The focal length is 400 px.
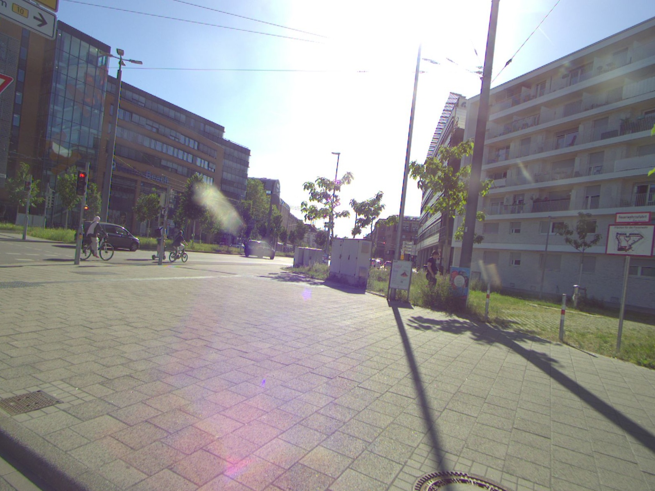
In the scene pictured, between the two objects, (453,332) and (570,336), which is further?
(570,336)

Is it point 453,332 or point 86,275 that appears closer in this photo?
point 453,332

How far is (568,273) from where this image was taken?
36.8 metres

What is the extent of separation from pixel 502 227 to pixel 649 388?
40.7 m

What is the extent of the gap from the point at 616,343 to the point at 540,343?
2659 mm

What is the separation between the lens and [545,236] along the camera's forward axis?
38752 millimetres

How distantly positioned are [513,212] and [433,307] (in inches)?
1344

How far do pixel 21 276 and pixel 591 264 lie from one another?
39.3m

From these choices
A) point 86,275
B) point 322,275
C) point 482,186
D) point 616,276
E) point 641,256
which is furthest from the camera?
point 616,276

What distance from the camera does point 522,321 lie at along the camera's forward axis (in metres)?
11.3

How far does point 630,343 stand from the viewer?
31.7 ft

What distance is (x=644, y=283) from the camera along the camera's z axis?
102 feet

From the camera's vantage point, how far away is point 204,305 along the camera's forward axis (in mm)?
8121

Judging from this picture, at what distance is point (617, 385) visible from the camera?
5.56 metres

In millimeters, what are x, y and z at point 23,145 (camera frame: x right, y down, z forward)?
(-45197, -14257, 58307)

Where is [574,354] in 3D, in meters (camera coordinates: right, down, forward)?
(4.40, 1.87, 7.37)

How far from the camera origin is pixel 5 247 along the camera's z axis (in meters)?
16.8

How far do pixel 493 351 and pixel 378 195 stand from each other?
25530 mm

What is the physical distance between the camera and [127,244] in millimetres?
24292

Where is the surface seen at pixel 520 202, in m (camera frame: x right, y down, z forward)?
(20.19, -4.29, 43.43)

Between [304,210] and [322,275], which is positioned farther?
[304,210]

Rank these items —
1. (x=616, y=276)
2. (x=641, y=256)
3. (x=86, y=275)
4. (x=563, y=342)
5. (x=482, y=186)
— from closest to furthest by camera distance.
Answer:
(x=641, y=256) < (x=563, y=342) < (x=86, y=275) < (x=482, y=186) < (x=616, y=276)

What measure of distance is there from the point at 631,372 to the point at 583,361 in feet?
2.00
